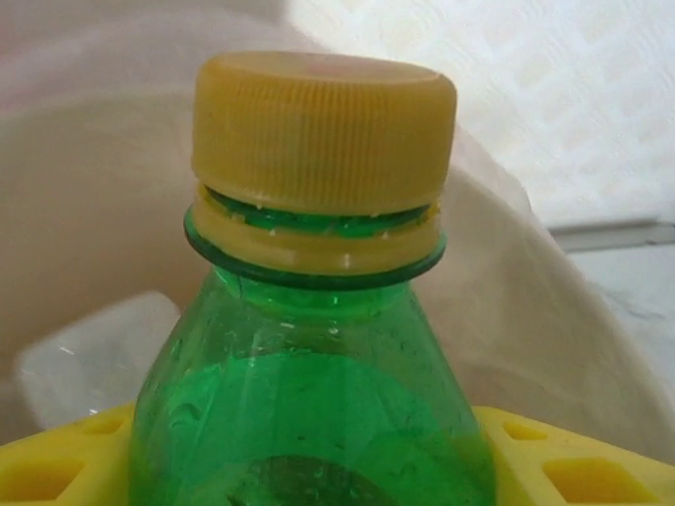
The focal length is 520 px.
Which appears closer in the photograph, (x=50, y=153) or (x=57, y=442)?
(x=57, y=442)

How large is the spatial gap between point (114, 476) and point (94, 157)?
142 millimetres

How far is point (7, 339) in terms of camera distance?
20.5cm

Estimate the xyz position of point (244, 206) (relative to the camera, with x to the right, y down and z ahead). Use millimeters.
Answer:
(-12, -6, 67)

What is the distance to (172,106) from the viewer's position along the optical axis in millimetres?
174

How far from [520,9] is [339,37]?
4.24 inches

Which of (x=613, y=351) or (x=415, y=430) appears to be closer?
(x=415, y=430)

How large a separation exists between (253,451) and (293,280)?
2.2cm

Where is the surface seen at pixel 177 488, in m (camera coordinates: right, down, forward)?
(-0.021, 0.030, 0.067)

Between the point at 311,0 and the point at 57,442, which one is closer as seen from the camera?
the point at 57,442

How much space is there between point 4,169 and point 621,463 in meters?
0.188

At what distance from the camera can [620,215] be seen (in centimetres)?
51.8

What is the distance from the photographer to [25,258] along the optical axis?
0.193m

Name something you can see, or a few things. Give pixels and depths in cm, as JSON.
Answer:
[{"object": "green bottle", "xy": [311, 414], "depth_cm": 6.6}]

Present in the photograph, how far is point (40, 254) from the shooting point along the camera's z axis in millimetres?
197

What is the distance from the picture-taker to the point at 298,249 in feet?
0.215

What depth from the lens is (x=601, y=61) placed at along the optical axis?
0.348m

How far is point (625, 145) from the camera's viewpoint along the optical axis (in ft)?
1.403
